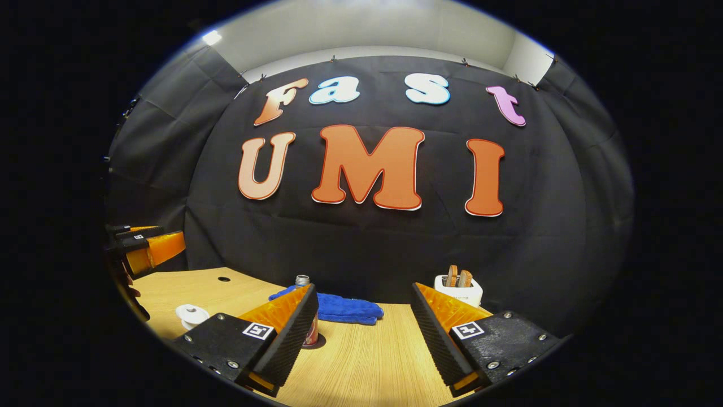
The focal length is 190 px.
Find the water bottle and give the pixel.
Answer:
[303,280]

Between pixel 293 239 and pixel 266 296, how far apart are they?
23.9 centimetres

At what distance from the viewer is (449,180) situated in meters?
0.495

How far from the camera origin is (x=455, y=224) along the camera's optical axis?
0.483 m

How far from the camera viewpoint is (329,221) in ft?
1.805

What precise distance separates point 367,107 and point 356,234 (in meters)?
0.512

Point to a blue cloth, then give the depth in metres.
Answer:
(342, 308), 0.442 metres

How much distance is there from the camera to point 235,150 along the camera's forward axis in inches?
25.49

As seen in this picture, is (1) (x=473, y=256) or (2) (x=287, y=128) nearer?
(1) (x=473, y=256)

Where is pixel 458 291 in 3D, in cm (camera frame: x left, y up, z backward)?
(-20.5, -20.4, -31.2)

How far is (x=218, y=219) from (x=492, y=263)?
1085 mm

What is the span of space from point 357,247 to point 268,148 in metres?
0.551

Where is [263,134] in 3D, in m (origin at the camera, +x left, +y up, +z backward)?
(0.429, 0.357, -0.636)

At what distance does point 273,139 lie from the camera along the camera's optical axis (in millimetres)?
619

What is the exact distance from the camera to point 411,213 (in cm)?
51.0

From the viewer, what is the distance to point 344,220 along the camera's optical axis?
542 mm

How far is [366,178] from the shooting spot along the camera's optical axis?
0.537 meters

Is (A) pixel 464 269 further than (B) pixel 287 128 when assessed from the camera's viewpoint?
No

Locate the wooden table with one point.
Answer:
[361,362]
